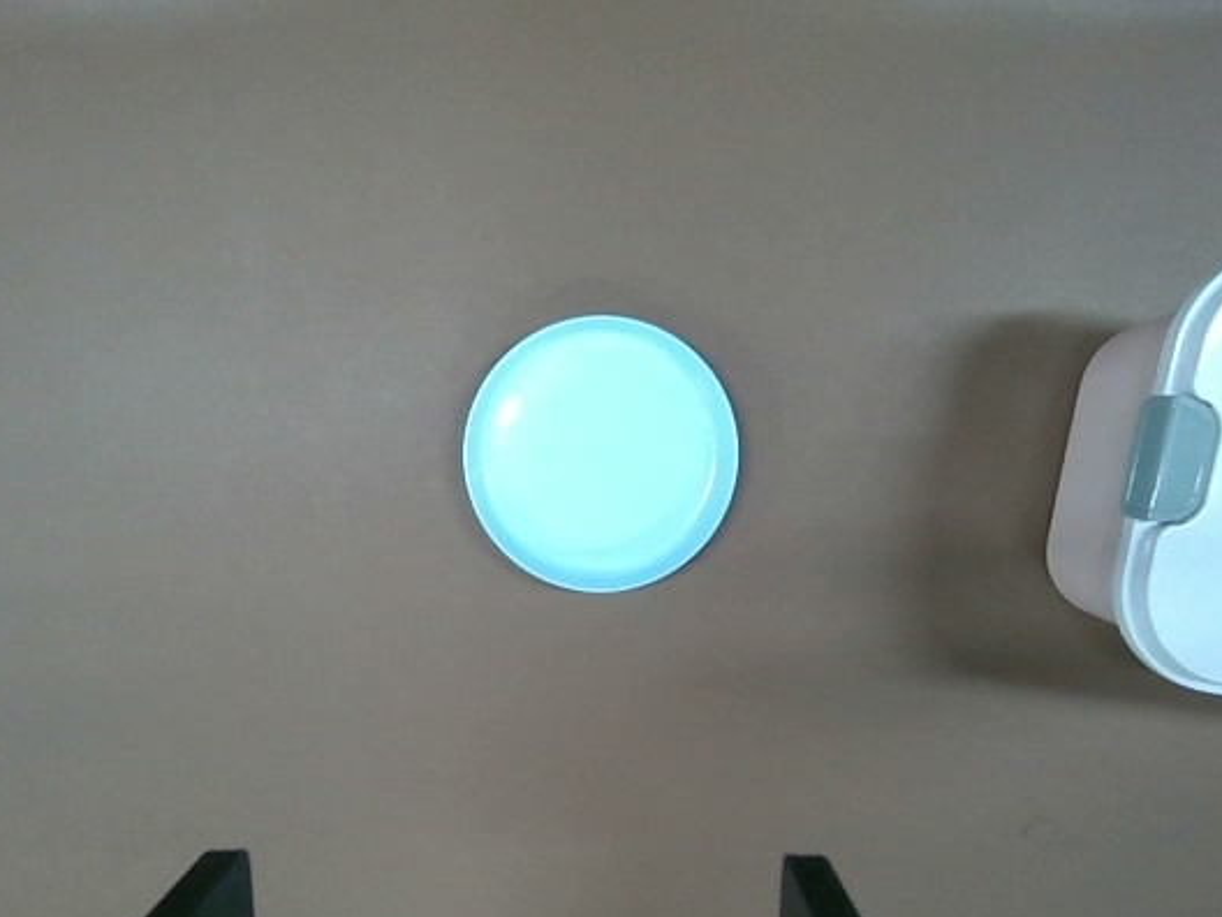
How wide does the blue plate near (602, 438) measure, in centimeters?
Approximately 18.5 cm.
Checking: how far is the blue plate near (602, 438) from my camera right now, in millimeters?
Approximately 612 mm.
